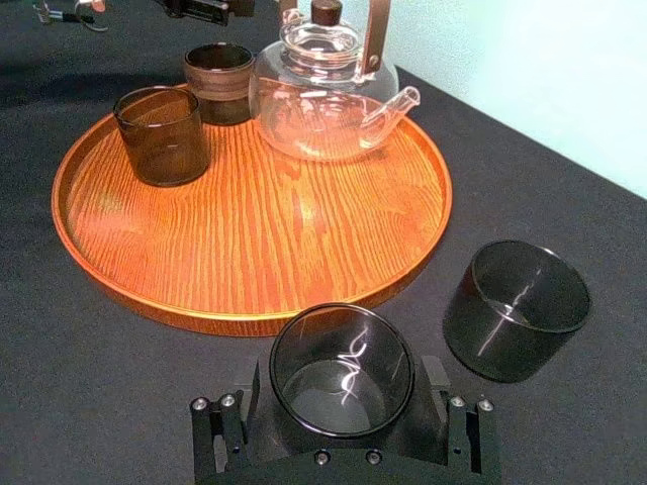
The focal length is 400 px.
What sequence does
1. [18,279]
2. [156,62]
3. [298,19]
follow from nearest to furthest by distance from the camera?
[18,279] < [298,19] < [156,62]

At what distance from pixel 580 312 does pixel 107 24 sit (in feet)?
2.33

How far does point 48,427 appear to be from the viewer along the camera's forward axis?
20.6cm

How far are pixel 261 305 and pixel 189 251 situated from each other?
7.3 centimetres

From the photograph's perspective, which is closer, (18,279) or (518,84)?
(18,279)

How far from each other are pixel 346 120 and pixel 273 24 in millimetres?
404

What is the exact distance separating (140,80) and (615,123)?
0.52 m

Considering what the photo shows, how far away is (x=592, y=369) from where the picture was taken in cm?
24.5

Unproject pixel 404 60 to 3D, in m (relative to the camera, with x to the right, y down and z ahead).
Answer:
(0.110, -0.262, 0.549)

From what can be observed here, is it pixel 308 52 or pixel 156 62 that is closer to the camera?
pixel 308 52

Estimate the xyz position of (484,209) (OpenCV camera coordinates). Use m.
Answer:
(0.138, -0.034, 0.346)

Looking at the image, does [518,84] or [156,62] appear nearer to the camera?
[518,84]

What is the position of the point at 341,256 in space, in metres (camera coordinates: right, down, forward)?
(0.011, 0.005, 0.296)

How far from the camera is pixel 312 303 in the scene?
0.27 meters

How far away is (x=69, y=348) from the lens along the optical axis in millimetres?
236

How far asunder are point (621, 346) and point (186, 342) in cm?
27.9

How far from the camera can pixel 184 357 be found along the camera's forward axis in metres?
0.24

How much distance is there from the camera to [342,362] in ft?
0.71

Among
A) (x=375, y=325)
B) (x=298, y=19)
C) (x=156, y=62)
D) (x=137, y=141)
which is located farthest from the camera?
(x=156, y=62)

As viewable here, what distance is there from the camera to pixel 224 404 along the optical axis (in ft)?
0.49

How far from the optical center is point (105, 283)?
248 mm

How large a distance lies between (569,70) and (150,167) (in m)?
0.40

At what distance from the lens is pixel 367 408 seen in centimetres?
21.0
